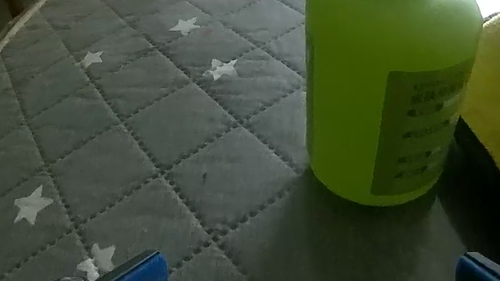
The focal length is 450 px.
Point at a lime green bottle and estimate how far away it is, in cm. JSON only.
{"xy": [387, 67], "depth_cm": 14.5}
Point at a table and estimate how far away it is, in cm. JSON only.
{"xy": [99, 94], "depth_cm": 26.9}
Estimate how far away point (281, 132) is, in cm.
24.1
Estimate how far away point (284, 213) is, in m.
0.204
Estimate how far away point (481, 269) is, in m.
0.124
